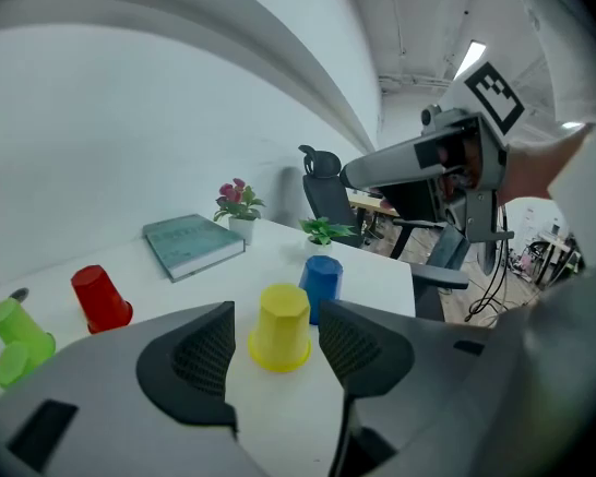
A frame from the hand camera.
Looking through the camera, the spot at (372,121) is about 89.5 inches away.
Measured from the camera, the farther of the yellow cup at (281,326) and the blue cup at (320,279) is the blue cup.
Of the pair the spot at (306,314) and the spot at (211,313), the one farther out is the spot at (306,314).
